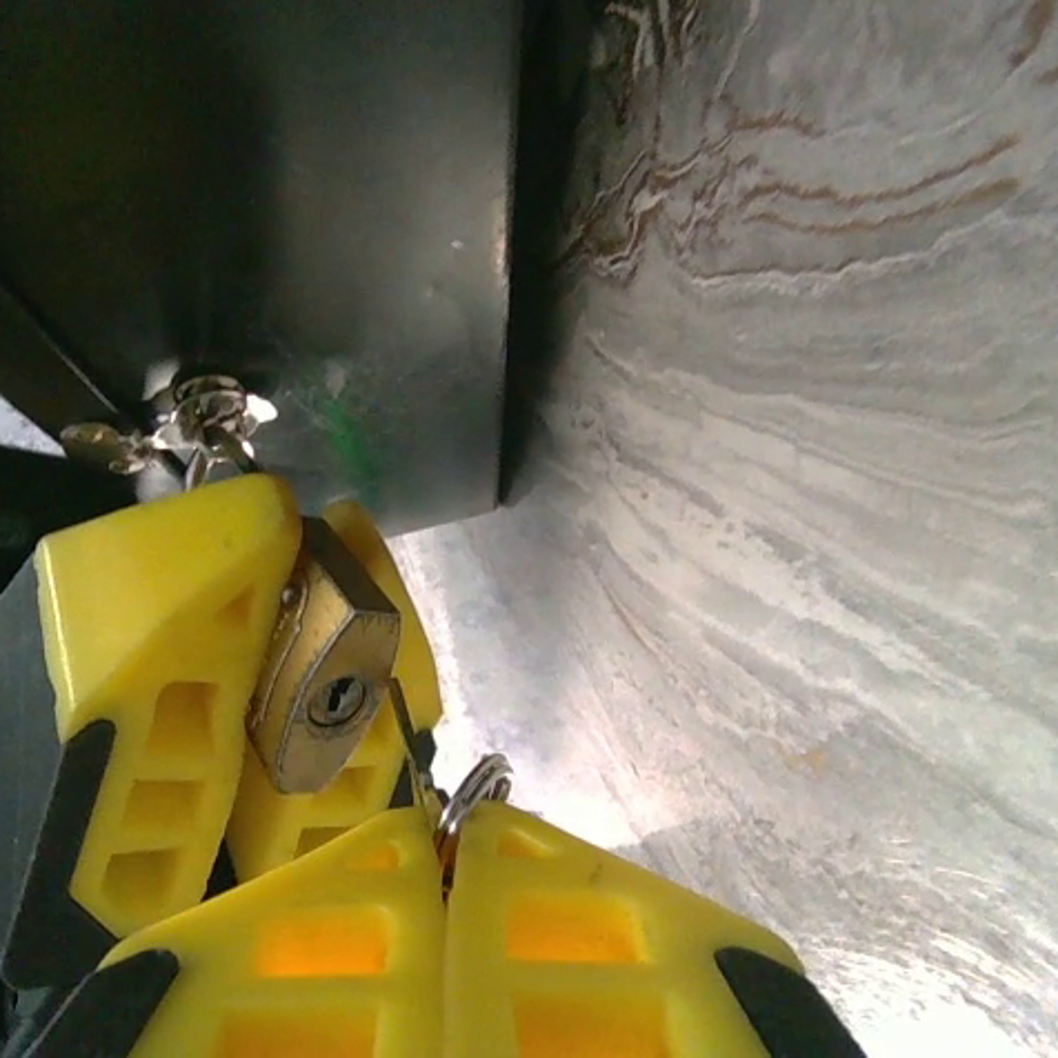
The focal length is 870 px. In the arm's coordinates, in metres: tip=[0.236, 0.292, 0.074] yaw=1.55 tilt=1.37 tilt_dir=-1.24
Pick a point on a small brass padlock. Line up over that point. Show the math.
Small brass padlock: pixel (318, 670)
Spot straight below the gripper: (926, 740)
Gap right in the image ≈ -0.026 m
Gap up in the image ≈ 0.001 m
Image right, in the arm's axes = (cos(yaw), sin(yaw)) = (cos(1.55), sin(1.55)) = (0.021, 1.000)
Image up, in the arm's axes = (-sin(yaw), cos(yaw)) = (-1.000, 0.021)
Move = gap right * image right + gap up * image up = -0.026 * (0.021, 1.000) + 0.001 * (-1.000, 0.021) = (-0.002, -0.026) m
Goal = tip + move = (0.236, 0.292) + (-0.002, -0.026) = (0.234, 0.266) m
Distance to move = sqrt((-0.002)^2 + (-0.026)^2) = 0.026 m
Lined up already (within 0.02 m)? 0.026 >= 0.02, so no
